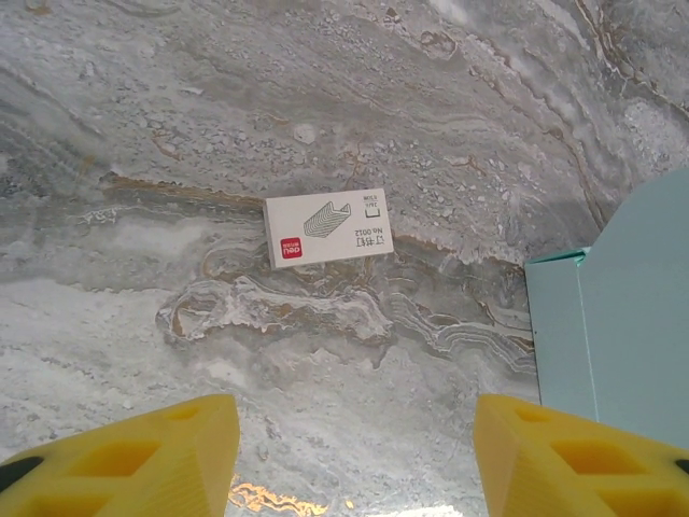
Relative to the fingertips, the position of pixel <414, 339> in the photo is higher.
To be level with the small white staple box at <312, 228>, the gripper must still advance 10.2 cm.
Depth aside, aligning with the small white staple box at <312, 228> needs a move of 1.9 cm left and 0.4 cm up.
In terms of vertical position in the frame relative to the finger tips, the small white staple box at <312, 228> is further up.
